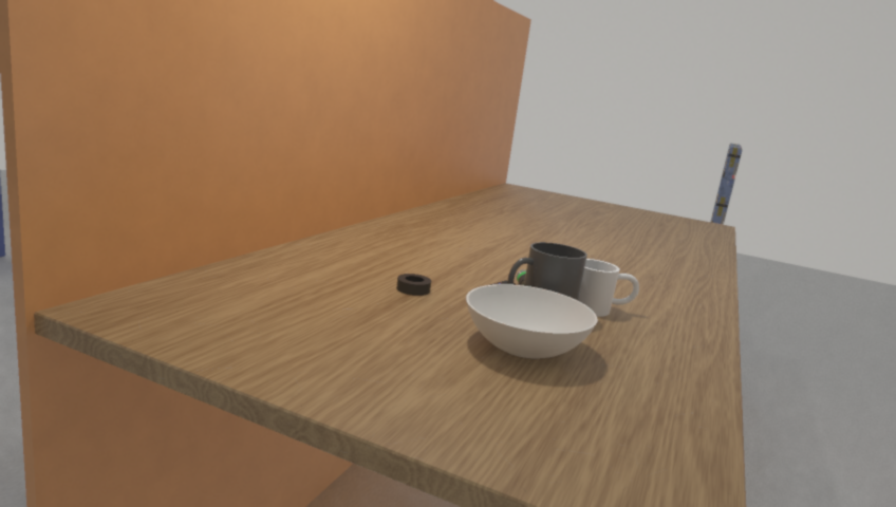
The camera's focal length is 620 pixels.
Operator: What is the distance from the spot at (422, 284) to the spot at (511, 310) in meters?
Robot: 0.160
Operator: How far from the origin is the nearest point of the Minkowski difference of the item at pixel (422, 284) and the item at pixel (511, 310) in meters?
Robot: 0.131
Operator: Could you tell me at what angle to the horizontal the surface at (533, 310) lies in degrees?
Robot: 54
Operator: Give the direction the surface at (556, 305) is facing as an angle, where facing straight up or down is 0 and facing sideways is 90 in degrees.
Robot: 64
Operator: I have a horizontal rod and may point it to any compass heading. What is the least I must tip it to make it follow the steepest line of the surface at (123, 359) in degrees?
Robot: 90
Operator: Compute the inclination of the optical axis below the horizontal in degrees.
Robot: 15
